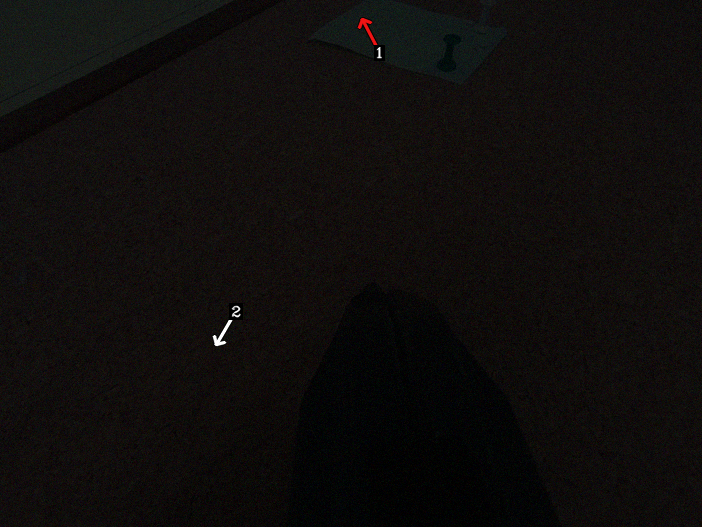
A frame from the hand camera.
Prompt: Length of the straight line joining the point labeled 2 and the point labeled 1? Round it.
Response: 17 centimeters.

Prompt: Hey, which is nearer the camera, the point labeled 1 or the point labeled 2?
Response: The point labeled 2.

